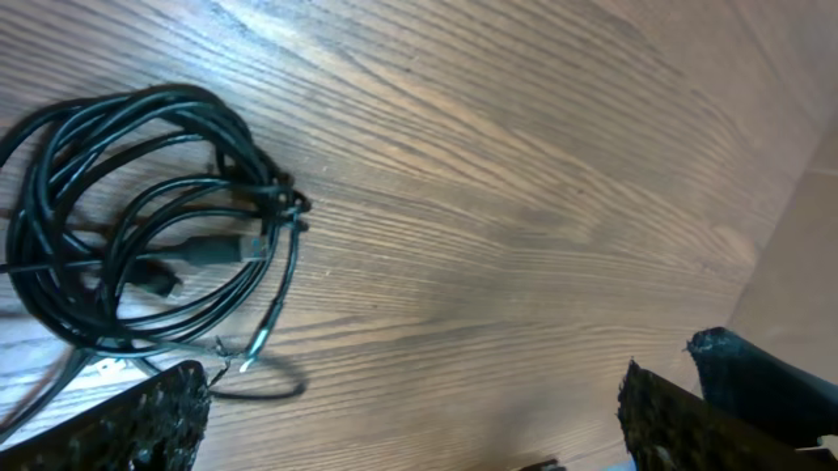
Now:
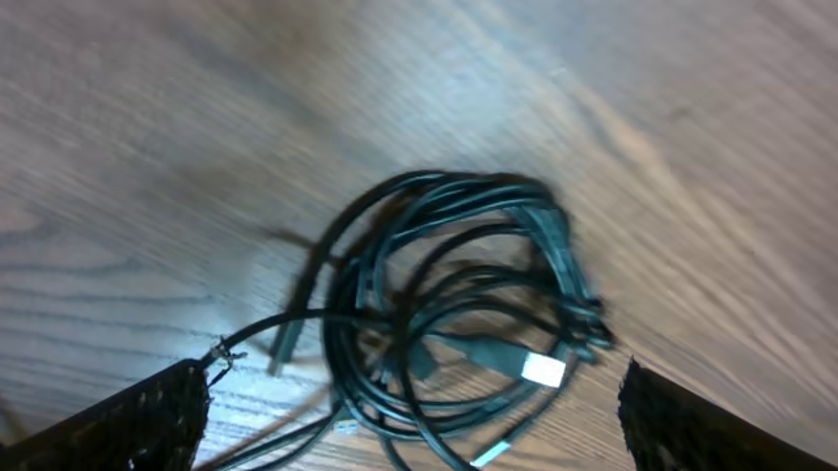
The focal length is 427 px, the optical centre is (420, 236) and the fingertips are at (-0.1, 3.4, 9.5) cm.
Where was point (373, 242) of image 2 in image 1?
[30, 190]
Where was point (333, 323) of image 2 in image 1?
[25, 276]
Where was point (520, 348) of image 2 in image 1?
[229, 239]
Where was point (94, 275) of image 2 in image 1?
out of view
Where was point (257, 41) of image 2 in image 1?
out of view
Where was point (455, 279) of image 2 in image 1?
[148, 198]
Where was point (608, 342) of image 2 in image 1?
[303, 205]
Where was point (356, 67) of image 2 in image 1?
out of view
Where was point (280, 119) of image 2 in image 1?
out of view
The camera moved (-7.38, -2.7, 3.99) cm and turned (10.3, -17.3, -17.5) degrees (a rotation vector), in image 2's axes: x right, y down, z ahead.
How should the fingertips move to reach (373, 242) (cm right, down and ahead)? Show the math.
Same point in image 1: (30, 190)
Lens distortion: small
With the camera's turn undone = (30, 190) rotated by (-10.3, 17.3, 17.5) degrees = (237, 192)
Disparity in x = 237 − 373 = -136 px
Pixels from centre = 237 − 420 = -183 px
Depth = (focal length × move right − pixels from centre × move ahead) ÷ disparity = (427 × (-7.38) − (-183) × 3.99) ÷ (-136) = (-3151.26 − (-730.17)) ÷ (-136) = -2421.09 ÷ (-136) = 17.8 cm
Right of the camera = (x − centre x) × depth ÷ focal length = (373 − 420) × 17.8 ÷ 427 = -2.0 cm
Down from the camera = (y − centre y) × depth ÷ focal length = (242 − 236) × 17.8 ÷ 427 = 0.3 cm
From the fingertips = (right, down, depth) − fingertips = (-2.0, 0.3, 17.8) − (-0.1, 3.4, 9.5) = (-1.9, -3.1, 8.3) cm
Would closing now pinch that exact spot? no
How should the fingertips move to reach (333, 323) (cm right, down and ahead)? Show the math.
Same point in image 1: (25, 276)
Lens distortion: small
With the camera's turn undone = (25, 276) rotated by (-10.3, 17.3, 17.5) degrees = (208, 257)
Disparity in x = 208 − 333 = -125 px
Pixels from centre = 208 − 420 = -212 px
Depth = (focal length × move right − pixels from centre × move ahead) ÷ disparity = (427 × (-7.38) − (-212) × 3.99) ÷ (-125) = (-3151.26 − (-845.88)) ÷ (-125) = -2305.38 ÷ (-125) = 18.4 cm
Right of the camera = (x − centre x) × depth ÷ focal length = (333 − 420) × 18.4 ÷ 427 = -3.7 cm
Down from the camera = (y − centre y) × depth ÷ focal length = (323 − 236) × 18.4 ÷ 427 = 3.7 cm
From the fingertips = (right, down, depth) − fingertips = (-3.7, 3.7, 18.4) − (-0.1, 3.4, 9.5) = (-3.6, 0.3, 8.9) cm
Would closing now pinch that exact spot? no
